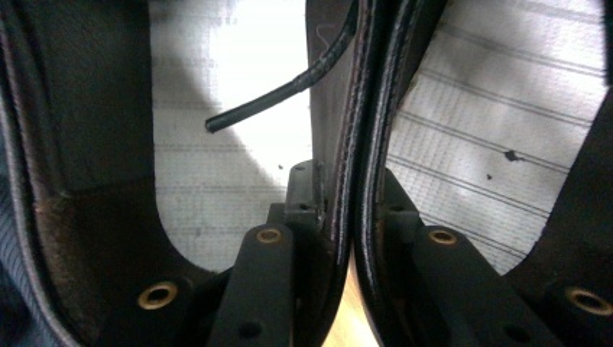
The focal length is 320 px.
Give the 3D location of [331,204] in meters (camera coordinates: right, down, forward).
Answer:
(0.006, 0.007, 0.072)

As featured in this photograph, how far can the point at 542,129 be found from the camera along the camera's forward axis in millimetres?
131

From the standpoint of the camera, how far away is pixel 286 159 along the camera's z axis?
0.139 meters

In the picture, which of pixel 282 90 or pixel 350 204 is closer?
pixel 350 204

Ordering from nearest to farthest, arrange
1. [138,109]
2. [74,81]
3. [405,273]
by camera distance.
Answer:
[405,273] < [74,81] < [138,109]

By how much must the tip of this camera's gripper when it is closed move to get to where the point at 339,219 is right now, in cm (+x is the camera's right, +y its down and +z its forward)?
(-0.1, 0.4, -4.1)

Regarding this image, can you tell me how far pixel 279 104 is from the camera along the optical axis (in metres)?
0.139

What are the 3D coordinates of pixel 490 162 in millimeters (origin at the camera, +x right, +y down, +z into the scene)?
(81, -5, 136)

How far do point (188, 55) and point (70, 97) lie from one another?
2.14 inches

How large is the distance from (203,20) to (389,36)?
0.094 meters

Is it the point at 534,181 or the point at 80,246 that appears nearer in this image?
the point at 80,246

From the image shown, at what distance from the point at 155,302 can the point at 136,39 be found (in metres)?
0.105

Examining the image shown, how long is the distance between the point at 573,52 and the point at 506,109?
0.040 m

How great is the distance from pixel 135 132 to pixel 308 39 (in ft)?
0.254

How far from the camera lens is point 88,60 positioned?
9.5 cm

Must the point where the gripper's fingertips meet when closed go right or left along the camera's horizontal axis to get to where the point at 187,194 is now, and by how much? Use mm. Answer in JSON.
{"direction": "left", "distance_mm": 61}

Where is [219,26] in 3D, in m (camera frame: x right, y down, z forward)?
(-0.036, -0.060, 0.128)

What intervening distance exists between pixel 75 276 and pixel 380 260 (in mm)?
73

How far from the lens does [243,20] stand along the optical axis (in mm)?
128

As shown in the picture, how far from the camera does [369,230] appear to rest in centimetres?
6.9

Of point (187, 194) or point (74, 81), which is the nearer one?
point (74, 81)

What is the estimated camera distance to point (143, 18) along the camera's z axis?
0.129m

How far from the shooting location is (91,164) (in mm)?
94

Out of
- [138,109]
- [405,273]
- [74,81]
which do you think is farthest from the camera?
[138,109]

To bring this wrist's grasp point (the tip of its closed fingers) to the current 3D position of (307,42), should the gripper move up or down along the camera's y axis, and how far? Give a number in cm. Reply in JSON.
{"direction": "up", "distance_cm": 6.0}

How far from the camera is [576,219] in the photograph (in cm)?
11.6

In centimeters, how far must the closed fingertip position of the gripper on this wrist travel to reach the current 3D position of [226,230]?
5.7
